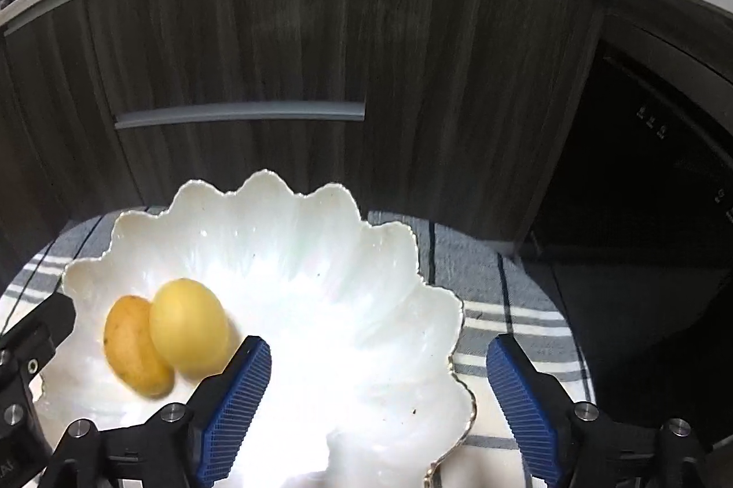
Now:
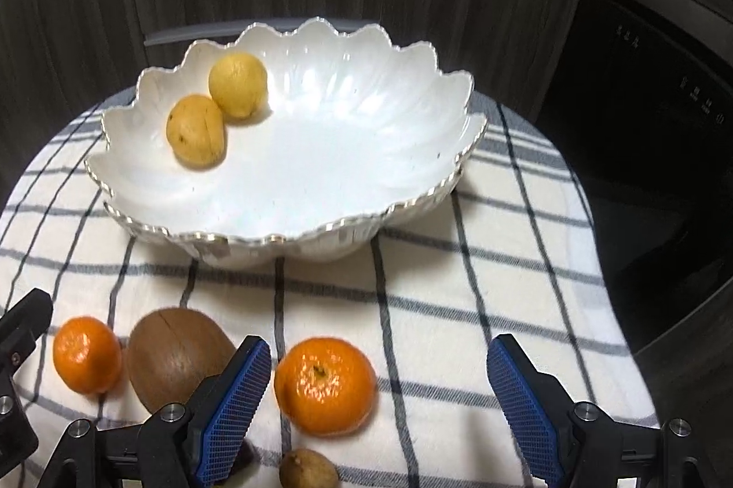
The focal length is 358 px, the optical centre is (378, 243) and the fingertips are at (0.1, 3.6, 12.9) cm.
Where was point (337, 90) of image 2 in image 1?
[296, 273]
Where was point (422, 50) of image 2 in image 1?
[402, 230]
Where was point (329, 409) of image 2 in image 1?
out of view
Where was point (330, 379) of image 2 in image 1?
out of view
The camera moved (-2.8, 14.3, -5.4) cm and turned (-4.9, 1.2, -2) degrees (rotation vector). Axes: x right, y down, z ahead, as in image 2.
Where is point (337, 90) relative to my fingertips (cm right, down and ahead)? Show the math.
In image 1: (296, 273)
Lens distortion: too large to triangulate
Depth by eye ≈ 31.8 cm
Right of the camera ≈ -4.0 cm
Down from the camera ≈ -14.7 cm
Offset = (right, down, depth) - fingertips = (-4.0, -14.7, 31.8) - (0.1, 3.6, 12.9) = (-4.1, -18.3, 18.9) cm
Is that point where the fingertips would close? no
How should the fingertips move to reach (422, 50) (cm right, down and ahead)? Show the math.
In image 1: (402, 230)
Lens distortion: too large to triangulate
Depth by eye ≈ 28.3 cm
Right of the camera ≈ 3.9 cm
Down from the camera ≈ -17.2 cm
Offset = (right, down, depth) - fingertips = (3.9, -17.2, 28.3) - (0.1, 3.6, 12.9) = (3.8, -20.8, 15.4) cm
Is that point where the fingertips would close? no
